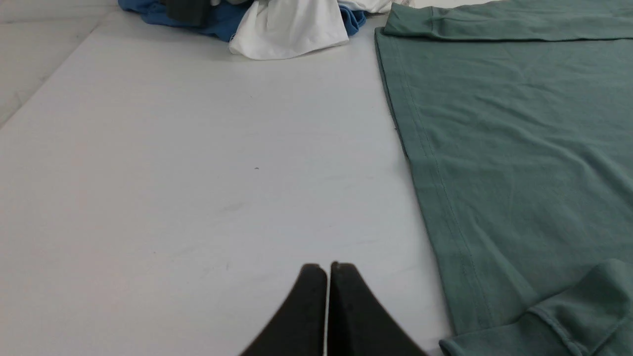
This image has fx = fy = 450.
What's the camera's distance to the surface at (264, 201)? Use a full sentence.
From the lens, the surface at (264, 201) is about 33.4 centimeters away.
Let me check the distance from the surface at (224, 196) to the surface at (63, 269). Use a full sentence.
The 3D distance between the surface at (224, 196) and the surface at (63, 269) comes to 11.6 centimeters.
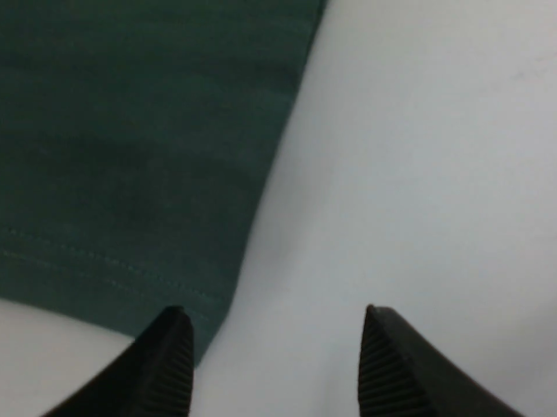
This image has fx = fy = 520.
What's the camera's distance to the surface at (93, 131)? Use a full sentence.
From the lens, the surface at (93, 131) is about 12.0 centimeters away.
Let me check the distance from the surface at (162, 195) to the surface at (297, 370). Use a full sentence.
The 3D distance between the surface at (162, 195) and the surface at (297, 370) comes to 6.7 centimeters.
